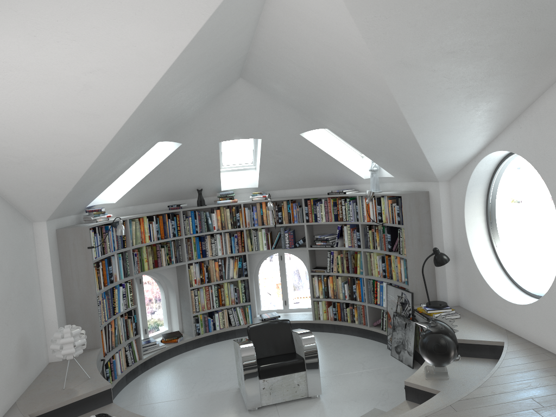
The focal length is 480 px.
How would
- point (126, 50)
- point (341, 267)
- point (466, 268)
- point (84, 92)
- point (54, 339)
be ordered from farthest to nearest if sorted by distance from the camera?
point (341, 267) > point (466, 268) > point (54, 339) > point (84, 92) > point (126, 50)

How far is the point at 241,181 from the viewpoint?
7.49 metres

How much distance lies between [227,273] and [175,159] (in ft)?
6.65

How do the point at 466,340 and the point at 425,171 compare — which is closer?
the point at 466,340

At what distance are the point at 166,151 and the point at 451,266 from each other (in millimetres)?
3736

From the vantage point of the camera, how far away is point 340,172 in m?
6.89

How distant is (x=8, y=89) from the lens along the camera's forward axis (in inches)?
115

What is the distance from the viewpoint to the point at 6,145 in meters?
3.49

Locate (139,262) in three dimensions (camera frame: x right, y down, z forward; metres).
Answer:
(-1.86, 0.92, 6.49)

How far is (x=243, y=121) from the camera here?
240 inches

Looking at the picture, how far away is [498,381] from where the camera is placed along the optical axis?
3697 millimetres

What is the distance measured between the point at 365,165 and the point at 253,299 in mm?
2815

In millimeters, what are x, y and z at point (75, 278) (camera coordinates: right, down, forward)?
(-2232, 933, 5298)

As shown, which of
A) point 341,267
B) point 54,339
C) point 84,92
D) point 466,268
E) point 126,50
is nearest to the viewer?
point 126,50

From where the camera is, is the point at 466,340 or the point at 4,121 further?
the point at 466,340

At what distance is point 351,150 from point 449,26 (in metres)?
3.78

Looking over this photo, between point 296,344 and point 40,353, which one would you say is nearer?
point 40,353

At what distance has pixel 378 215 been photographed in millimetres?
6446

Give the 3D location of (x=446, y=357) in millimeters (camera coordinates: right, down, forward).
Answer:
(1437, 1398, 4116)

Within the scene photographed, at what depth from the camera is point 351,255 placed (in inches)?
273

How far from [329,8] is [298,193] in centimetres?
491

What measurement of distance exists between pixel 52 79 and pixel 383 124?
9.24 feet

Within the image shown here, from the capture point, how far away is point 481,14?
2884 mm
